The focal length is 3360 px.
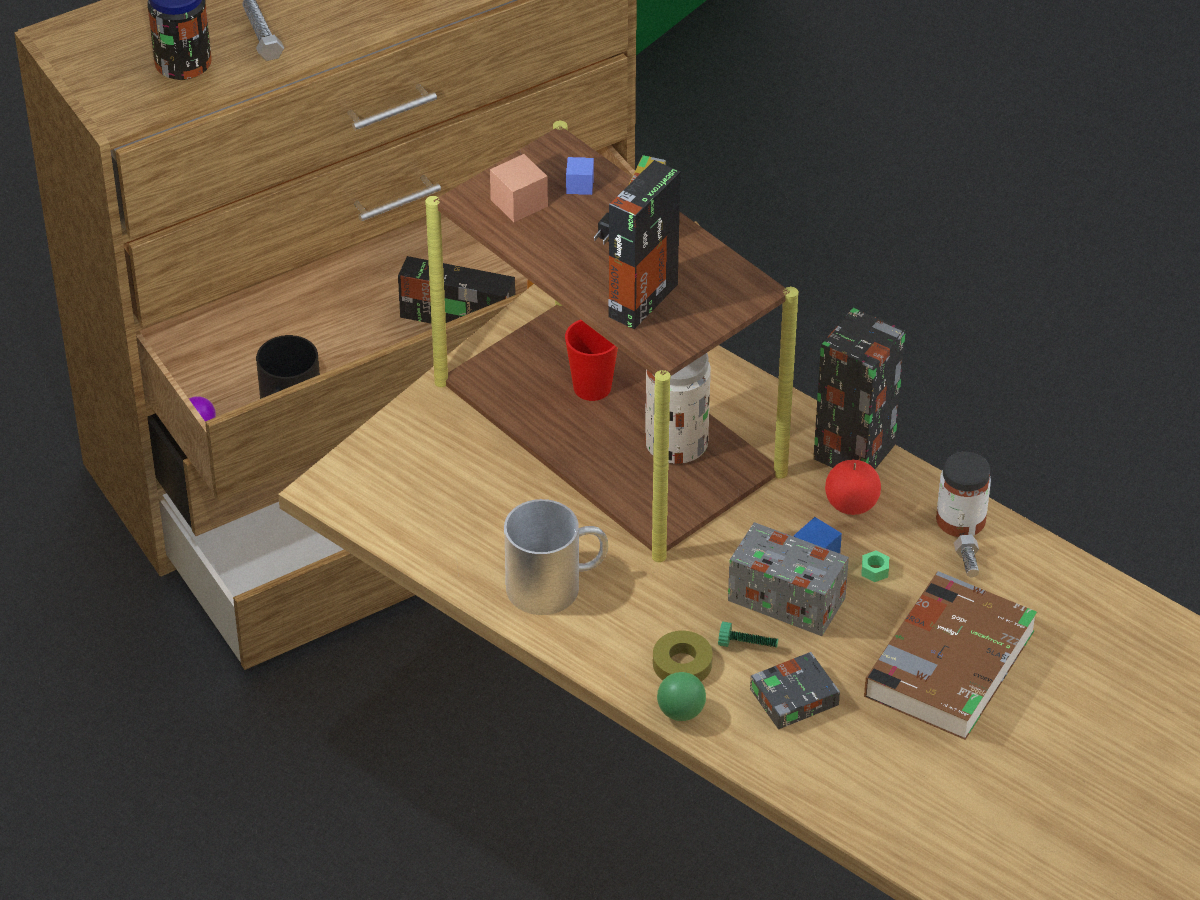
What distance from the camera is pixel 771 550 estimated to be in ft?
13.048

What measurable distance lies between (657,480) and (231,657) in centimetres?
114.5

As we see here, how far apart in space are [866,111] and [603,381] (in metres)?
1.669

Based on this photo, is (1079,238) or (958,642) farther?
(1079,238)

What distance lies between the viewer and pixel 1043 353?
5.336 metres

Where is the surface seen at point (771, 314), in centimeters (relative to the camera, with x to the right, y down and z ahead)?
(27.6, -21.8, 539.8)

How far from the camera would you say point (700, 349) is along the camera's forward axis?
3.877 m

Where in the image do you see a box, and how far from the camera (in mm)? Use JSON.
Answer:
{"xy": [858, 390], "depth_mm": 4054}

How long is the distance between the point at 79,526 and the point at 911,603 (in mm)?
1570

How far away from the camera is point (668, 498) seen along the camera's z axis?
412.4 centimetres

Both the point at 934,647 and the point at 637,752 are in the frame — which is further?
the point at 637,752

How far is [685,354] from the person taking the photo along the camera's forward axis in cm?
387.1

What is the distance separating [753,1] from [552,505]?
2169mm

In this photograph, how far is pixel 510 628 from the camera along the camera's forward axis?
13.095 feet

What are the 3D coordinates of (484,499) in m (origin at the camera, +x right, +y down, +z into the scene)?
(-0.142, 0.061, 4.137)

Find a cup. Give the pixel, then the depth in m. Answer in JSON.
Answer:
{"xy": [590, 361], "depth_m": 4.178}

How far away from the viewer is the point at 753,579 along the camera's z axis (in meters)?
3.971

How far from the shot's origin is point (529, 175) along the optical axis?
4012mm

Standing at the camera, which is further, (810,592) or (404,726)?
(404,726)
